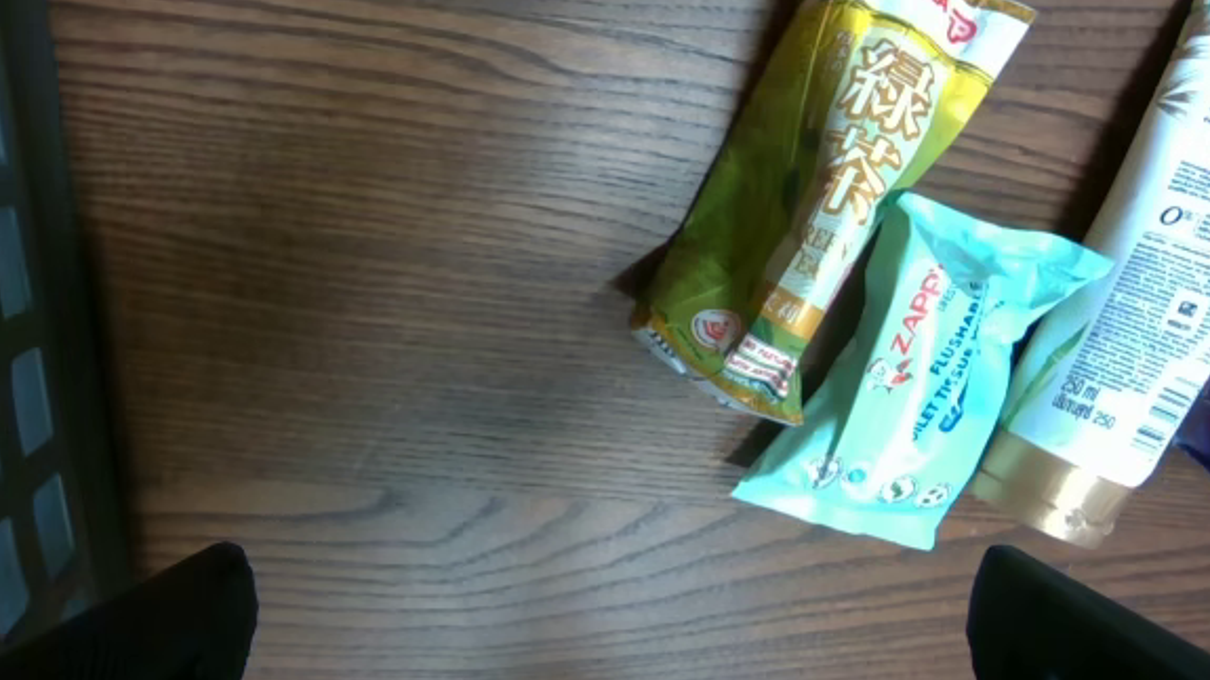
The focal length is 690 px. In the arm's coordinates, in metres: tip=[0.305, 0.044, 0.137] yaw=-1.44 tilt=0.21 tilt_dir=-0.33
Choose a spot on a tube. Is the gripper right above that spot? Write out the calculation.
Tube: pixel (1124, 352)
Spot straight below the gripper: (558, 328)
Gap right in the image: about 0.177 m
Gap up in the image: about 0.000 m
Image right, in the arm's axes = (cos(yaw), sin(yaw)) = (cos(-1.44), sin(-1.44)) = (0.130, -0.991)
Image up, in the arm's axes = (-sin(yaw), cos(yaw)) = (0.991, 0.130)
Move = gap right * image right + gap up * image up = 0.177 * (0.130, -0.991) + 0.000 * (0.991, 0.130) = (0.023, -0.175) m
New position = tip + move = (0.305, 0.044) + (0.023, -0.175) = (0.328, -0.131) m
Length of the move = sqrt(0.023^2 + (-0.175)^2) = 0.177 m
Lined up (within 0.02 m)? 0.177 >= 0.02, so no
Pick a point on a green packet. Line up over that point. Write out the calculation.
Green packet: pixel (865, 472)
Spot straight below the gripper: (558, 328)
Gap right in the image: about 0.103 m
Gap up in the image: about -0.045 m
Image right, in the arm's axes = (cos(yaw), sin(yaw)) = (cos(-1.44), sin(-1.44)) = (0.130, -0.991)
Image up, in the arm's axes = (-sin(yaw), cos(yaw)) = (0.991, 0.130)
Move = gap right * image right + gap up * image up = 0.103 * (0.130, -0.991) + (-0.045) * (0.991, 0.130) = (-0.031, -0.108) m
New position = tip + move = (0.305, 0.044) + (-0.031, -0.108) = (0.274, -0.064) m
Length of the move = sqrt((-0.031)^2 + (-0.108)^2) = 0.112 m
Lined up before moving (within 0.02 m)? 0.112 >= 0.02, so no
